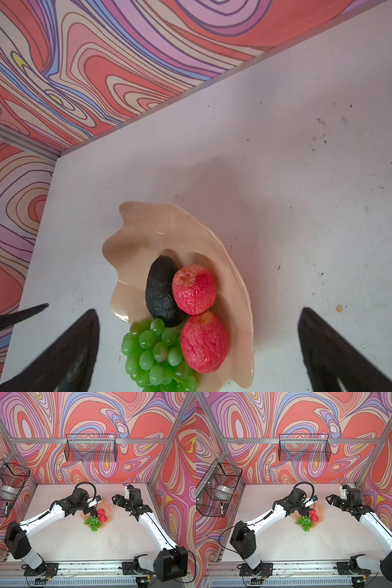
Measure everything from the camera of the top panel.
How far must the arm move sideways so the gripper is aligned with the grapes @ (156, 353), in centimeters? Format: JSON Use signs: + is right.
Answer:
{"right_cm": -4.8}
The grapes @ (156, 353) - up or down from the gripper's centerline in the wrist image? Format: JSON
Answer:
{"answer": "down"}
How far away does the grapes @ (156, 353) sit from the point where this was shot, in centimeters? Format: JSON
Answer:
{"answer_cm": 27.0}
